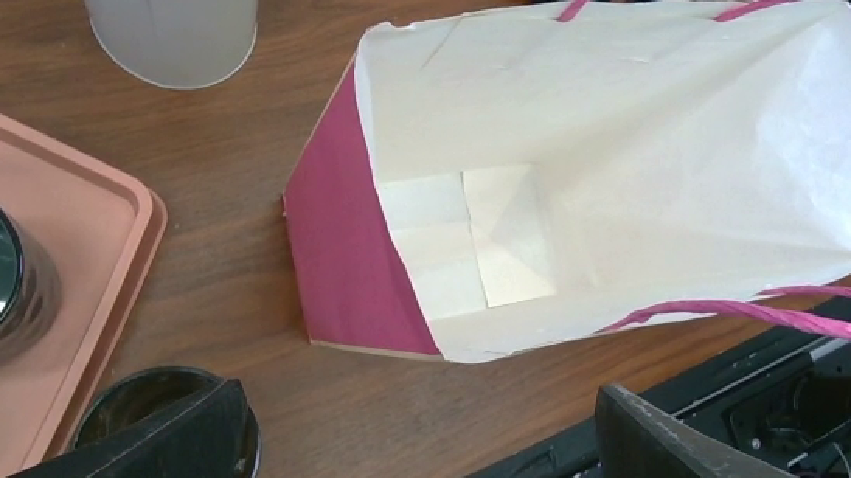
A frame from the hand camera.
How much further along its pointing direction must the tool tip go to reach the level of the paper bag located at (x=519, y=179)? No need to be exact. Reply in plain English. Only counting the approach direction, the paper bag located at (x=519, y=179) is forward of the fingertip plane by 32 cm.
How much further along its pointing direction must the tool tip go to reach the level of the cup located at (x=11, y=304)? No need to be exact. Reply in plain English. Only counting the approach direction, the cup located at (x=11, y=304) is forward of the fingertip plane by 10 cm.
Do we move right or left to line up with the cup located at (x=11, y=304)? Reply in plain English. The cup located at (x=11, y=304) lies to the gripper's left.
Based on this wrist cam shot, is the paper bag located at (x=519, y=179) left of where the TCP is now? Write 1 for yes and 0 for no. 0
